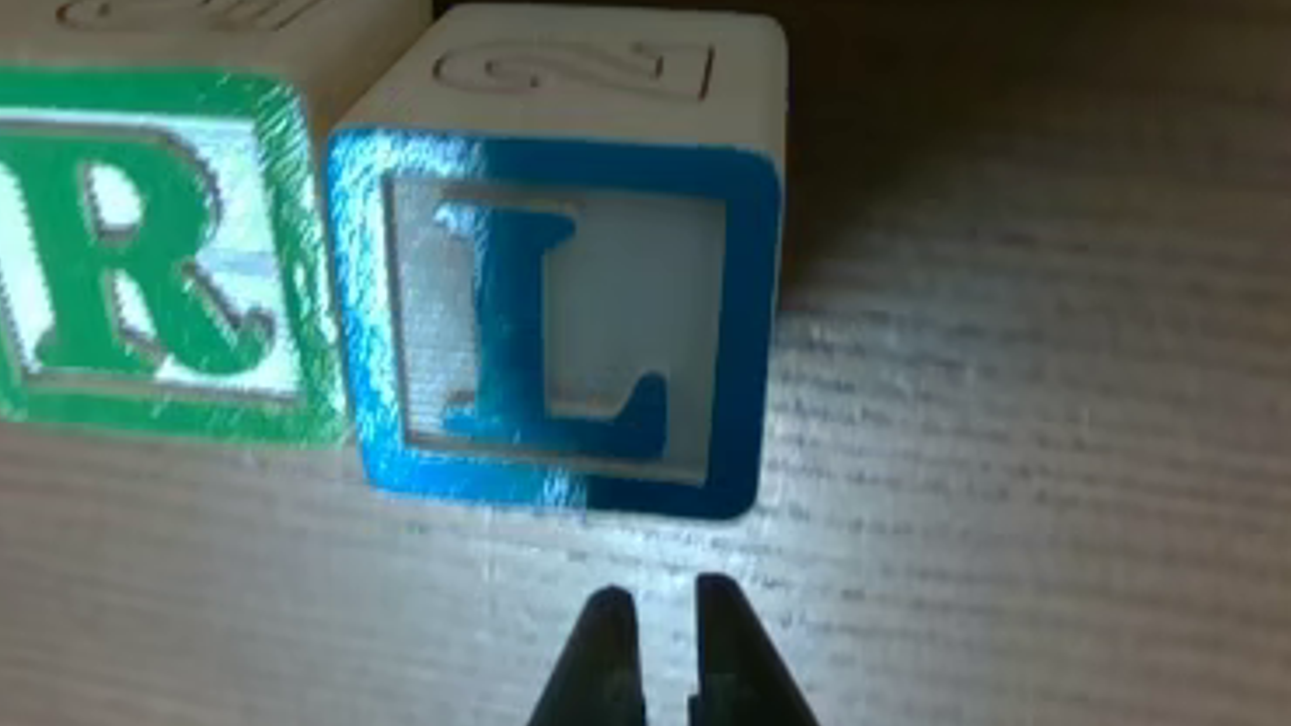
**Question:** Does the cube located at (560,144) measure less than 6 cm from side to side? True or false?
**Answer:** True.

